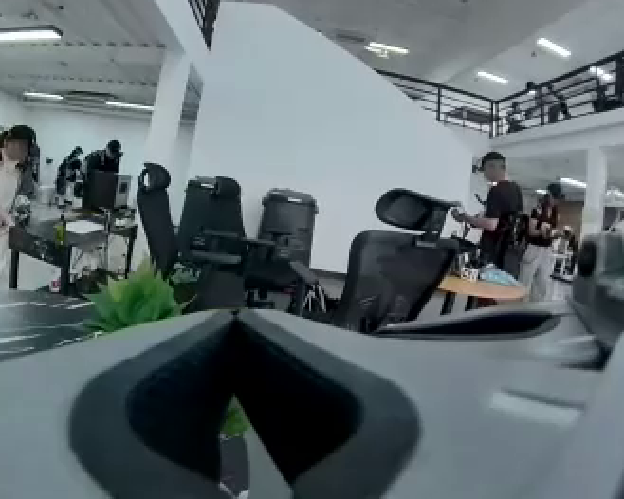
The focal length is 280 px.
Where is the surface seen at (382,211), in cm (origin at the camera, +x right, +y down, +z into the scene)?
(26.3, -13.5, 108.9)

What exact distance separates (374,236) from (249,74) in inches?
128.71

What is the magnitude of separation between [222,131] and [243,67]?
0.955 meters

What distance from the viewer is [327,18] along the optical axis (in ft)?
17.977

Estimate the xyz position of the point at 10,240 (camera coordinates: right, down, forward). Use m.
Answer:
(-1.859, 0.066, 1.203)

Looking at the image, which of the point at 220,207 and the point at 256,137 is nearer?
the point at 220,207

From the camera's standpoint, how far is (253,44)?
3.156 m

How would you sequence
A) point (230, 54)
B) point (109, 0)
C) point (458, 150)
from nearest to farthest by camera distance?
1. point (109, 0)
2. point (230, 54)
3. point (458, 150)

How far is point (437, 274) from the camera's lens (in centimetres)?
127.0

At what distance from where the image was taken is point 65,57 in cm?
254.0

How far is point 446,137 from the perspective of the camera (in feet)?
12.919

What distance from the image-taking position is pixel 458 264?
180.4 cm

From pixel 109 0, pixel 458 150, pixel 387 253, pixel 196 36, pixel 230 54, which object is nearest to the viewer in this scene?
pixel 387 253

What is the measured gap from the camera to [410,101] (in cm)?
372.1

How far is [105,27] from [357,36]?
6092mm

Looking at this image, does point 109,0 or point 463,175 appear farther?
point 463,175

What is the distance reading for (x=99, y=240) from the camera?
1737mm

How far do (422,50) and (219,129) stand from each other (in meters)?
6.058

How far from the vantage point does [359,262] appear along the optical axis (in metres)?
1.087

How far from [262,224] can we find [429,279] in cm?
206.6

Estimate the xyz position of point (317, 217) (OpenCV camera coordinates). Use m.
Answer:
(0.080, -0.410, 3.748)

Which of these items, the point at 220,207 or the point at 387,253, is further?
the point at 220,207

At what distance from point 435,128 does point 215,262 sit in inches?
150.04
